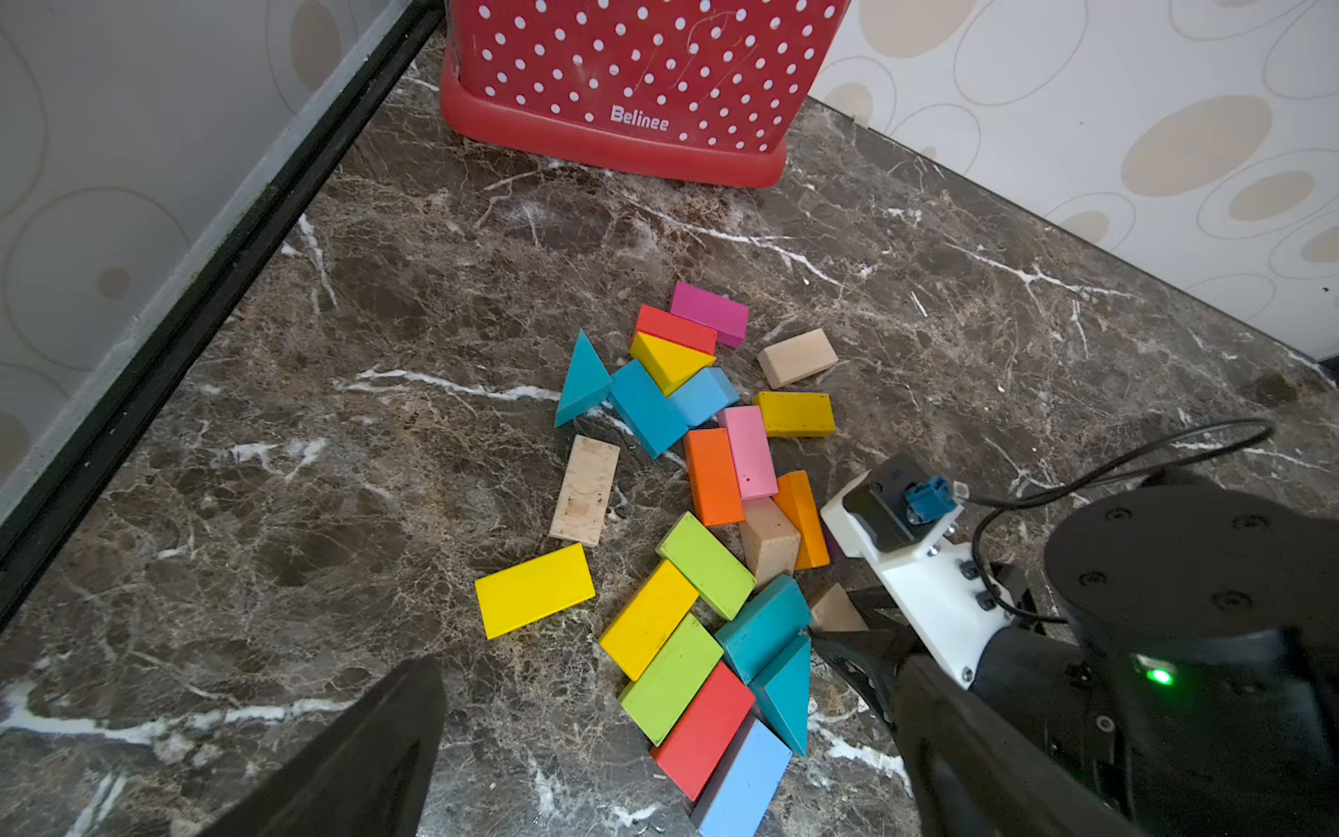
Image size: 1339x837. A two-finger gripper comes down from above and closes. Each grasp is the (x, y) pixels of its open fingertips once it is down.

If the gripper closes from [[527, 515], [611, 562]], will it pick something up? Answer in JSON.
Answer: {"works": true}

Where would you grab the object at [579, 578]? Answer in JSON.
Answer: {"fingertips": [[529, 516], [614, 575]]}

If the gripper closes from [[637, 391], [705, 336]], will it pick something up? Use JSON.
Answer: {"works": true}

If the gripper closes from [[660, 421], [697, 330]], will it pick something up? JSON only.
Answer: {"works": true}

